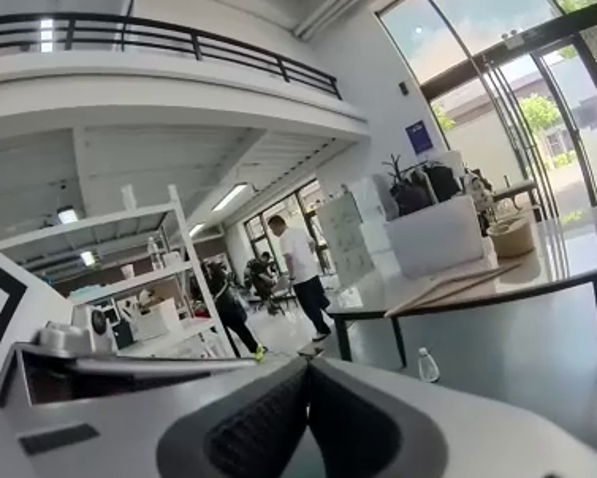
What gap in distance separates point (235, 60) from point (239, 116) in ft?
3.52

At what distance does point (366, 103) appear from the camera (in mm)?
3726

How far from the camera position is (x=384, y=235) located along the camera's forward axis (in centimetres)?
354.7

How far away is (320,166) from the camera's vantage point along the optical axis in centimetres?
468.5

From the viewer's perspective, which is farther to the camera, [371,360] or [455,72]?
[455,72]

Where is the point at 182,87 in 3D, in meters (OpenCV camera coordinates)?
(-0.997, -1.291, 1.747)

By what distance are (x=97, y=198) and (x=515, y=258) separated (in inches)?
167.86

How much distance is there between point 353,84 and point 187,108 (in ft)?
10.63

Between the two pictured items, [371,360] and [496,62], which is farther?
[496,62]

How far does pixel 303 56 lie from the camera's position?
12.395 feet

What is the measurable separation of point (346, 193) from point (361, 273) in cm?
140.3

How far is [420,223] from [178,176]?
140.43 inches

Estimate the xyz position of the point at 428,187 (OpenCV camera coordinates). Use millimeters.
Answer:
(1798, -723, 3016)

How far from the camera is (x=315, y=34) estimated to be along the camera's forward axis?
12.604ft

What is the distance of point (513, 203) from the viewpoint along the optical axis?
2.62 m

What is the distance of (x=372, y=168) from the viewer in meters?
3.96

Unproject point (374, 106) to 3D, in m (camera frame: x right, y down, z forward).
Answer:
(1.274, -2.259, 3.645)

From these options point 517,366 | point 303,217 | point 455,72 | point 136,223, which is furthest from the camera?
point 303,217

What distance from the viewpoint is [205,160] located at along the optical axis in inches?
130.06

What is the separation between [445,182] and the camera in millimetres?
2998

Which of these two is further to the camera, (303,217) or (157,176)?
(303,217)

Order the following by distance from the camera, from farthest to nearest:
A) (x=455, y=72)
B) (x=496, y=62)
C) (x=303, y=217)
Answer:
(x=303, y=217) → (x=455, y=72) → (x=496, y=62)

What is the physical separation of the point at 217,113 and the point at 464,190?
318.8 centimetres
